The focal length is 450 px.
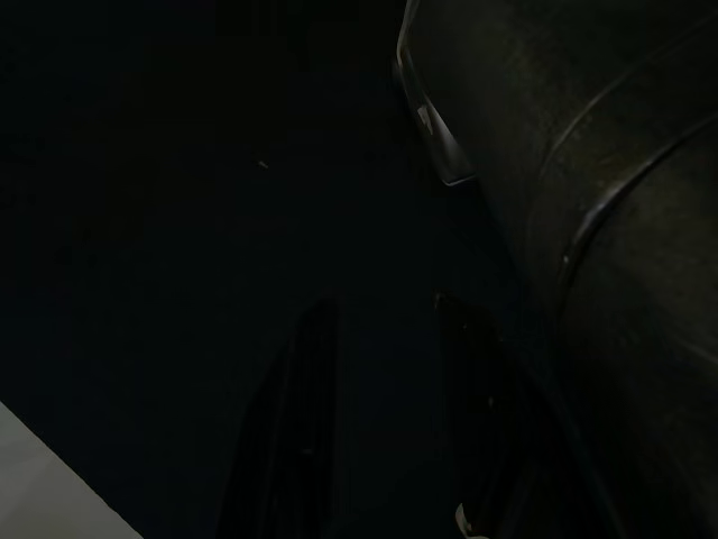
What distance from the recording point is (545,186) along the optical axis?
0.088 metres

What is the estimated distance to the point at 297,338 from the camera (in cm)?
8.7

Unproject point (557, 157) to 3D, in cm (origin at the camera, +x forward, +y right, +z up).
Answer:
(8.5, 3.8, 2.2)

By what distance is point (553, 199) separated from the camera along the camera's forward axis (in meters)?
0.085

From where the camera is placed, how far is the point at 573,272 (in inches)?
3.22

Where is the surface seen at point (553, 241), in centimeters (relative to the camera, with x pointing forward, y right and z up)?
(8.6, 3.7, 0.6)

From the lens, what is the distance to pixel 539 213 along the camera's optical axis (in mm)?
89

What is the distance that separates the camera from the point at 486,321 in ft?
0.296

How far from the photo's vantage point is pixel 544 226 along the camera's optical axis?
8.8 centimetres

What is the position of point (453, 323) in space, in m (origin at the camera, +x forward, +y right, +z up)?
(0.091, 0.019, -0.011)

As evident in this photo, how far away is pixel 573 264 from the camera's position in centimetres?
8.2

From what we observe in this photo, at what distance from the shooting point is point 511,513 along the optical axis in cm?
6.4
